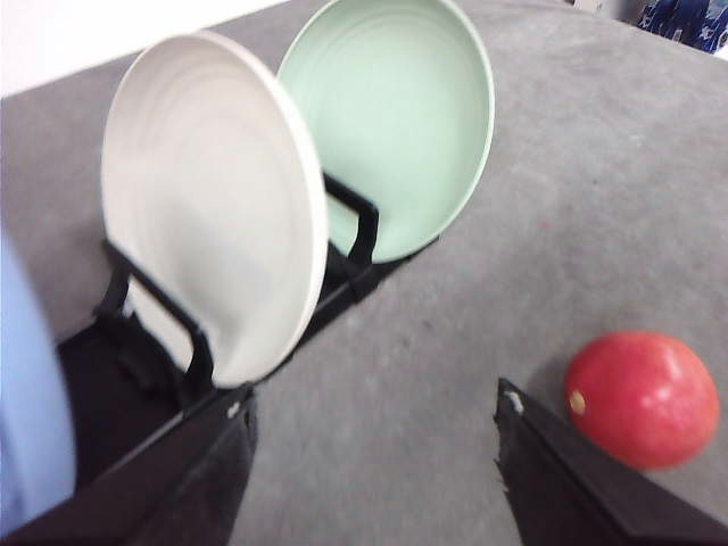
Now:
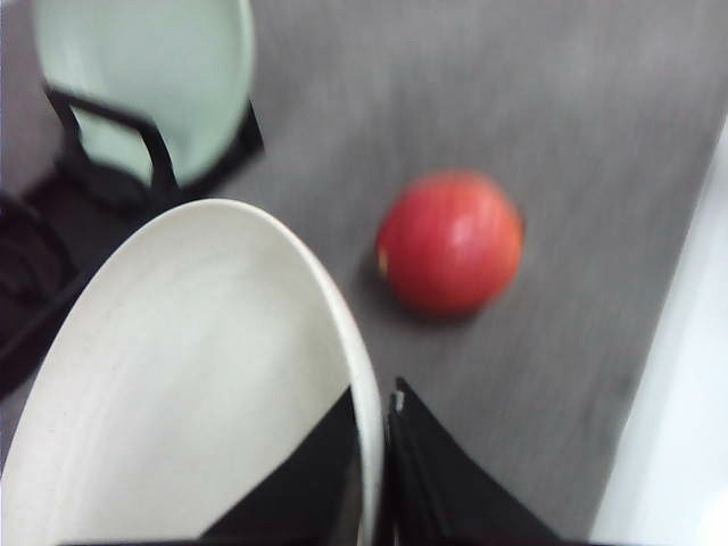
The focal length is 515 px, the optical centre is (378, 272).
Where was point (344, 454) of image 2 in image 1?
on the gripper
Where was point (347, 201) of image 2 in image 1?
[517, 309]
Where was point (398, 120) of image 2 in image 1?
[566, 235]
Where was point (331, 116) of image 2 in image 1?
[501, 218]
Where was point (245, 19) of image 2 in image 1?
[482, 140]
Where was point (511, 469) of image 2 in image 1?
out of view
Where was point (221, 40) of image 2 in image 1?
[445, 146]
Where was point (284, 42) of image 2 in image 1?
hidden
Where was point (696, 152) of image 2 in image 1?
out of view
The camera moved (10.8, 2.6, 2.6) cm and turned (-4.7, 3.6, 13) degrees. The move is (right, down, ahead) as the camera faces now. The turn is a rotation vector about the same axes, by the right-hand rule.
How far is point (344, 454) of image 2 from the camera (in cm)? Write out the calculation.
Same point in image 1: it moves with the camera, so can't triangulate
Estimated depth ≈ 8.9 cm
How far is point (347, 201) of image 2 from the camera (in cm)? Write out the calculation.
Same point in image 1: (517, 309)
Lens distortion: small
With the camera's turn undone = (517, 309) rotated by (4.7, -3.6, -13) degrees = (483, 239)
Shift in x = 483 - 347 = 136 px
Pixels from centre = 483 - 378 = 105 px
Depth = (focal length × move right - pixels from centre × move ahead) / shift = (515 × 10.8 - 105 × 2.6) / 136 = (5562 - 273) / 136 = 5289 / 136 = 38.9 cm
